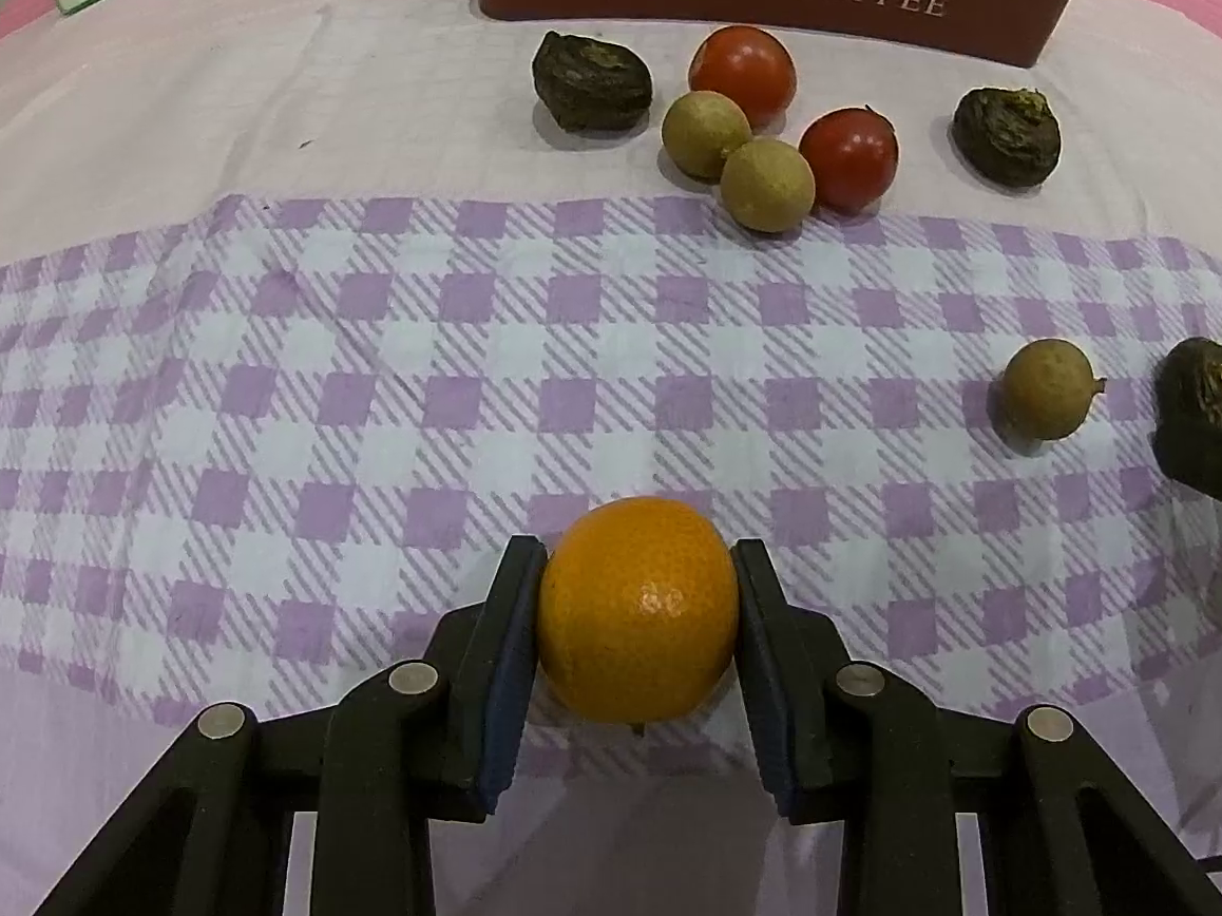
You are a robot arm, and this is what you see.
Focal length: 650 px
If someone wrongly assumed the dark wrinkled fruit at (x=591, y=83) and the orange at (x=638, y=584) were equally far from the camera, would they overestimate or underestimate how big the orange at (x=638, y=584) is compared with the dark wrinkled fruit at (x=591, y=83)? overestimate
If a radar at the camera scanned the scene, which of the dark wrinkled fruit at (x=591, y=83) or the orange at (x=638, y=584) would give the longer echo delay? the dark wrinkled fruit
